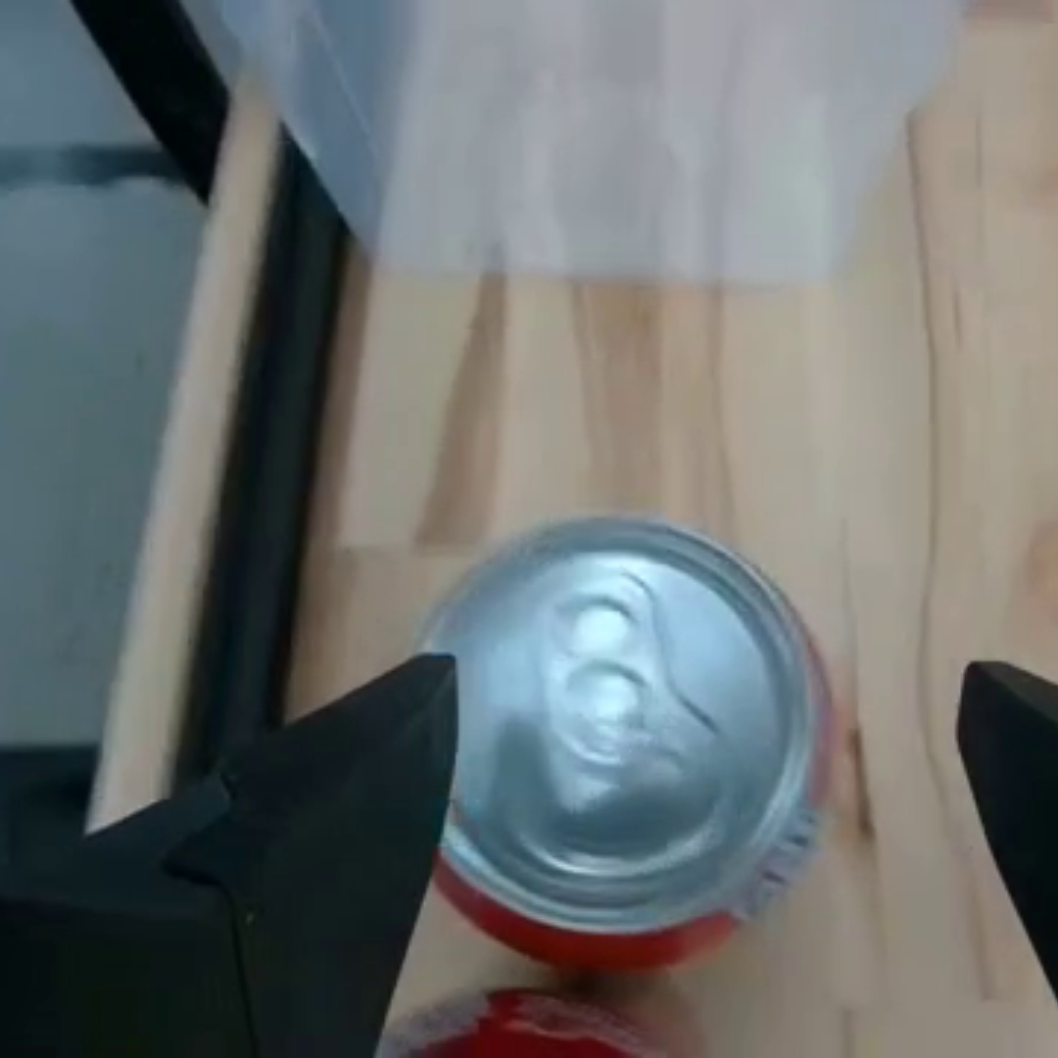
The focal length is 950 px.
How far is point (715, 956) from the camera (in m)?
0.22
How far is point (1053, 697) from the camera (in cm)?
9.3
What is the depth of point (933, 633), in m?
0.25
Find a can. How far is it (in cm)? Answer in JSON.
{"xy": [642, 689], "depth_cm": 12.4}
